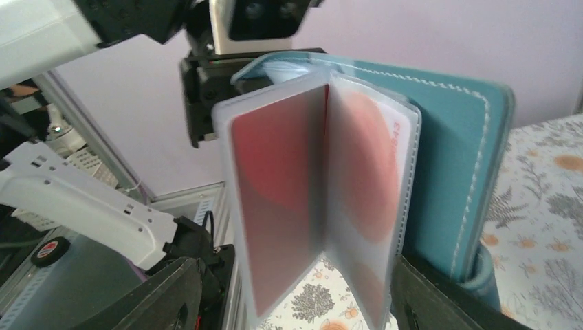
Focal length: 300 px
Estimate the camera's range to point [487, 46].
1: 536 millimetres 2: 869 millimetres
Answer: 1: 536 millimetres
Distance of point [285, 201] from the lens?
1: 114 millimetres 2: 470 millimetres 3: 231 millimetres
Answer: 1: 114 millimetres
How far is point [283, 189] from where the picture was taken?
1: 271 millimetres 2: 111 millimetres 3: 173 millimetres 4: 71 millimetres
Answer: 2: 111 millimetres
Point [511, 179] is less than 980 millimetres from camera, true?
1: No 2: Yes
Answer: 2: Yes
